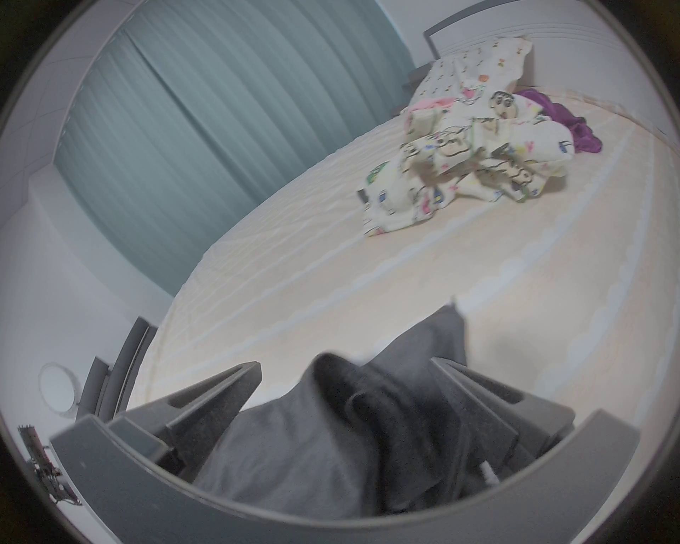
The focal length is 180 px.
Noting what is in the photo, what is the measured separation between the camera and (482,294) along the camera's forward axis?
11.5cm

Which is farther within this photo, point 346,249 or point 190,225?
point 190,225

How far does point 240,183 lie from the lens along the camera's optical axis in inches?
48.93

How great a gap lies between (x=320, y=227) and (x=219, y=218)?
4.928 ft

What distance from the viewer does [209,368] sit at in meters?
0.235

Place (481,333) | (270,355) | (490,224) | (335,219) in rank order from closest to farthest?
(481,333)
(490,224)
(270,355)
(335,219)

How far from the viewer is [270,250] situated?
0.392 m

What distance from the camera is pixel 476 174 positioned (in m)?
0.163

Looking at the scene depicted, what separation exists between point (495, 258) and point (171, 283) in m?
2.639

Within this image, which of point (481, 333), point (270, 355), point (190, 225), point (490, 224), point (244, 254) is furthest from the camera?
point (190, 225)

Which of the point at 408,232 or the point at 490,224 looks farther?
the point at 408,232

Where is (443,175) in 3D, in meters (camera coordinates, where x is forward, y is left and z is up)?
(0.179, -0.120, 0.111)

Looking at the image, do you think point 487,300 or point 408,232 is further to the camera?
point 408,232

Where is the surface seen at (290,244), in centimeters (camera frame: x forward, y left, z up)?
(35.0, 9.5, 5.3)

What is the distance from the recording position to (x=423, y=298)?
14.0 cm

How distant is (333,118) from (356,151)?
75.5cm

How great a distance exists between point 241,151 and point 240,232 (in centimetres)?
80.3

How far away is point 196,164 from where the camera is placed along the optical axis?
1067 mm

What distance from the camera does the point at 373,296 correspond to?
0.558 feet

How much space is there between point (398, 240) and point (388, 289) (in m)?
0.065

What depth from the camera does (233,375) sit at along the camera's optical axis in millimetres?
68

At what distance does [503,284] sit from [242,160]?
5.173 ft

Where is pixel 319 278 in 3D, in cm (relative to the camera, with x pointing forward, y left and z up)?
(23.1, 2.4, -0.8)
